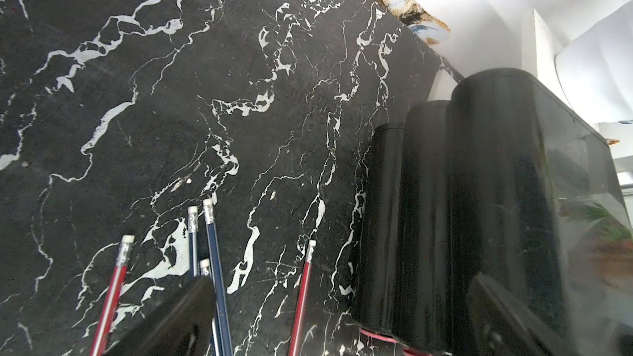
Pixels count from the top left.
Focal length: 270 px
> Give me the side offset to the blue pencil located at (221, 334), measured from the fingertips.
From here, 9.4 cm to the left.
> The blue pencil located at (221, 334): how far in front of the fingers, along the direction the hand points?
6.0 cm from the fingertips.
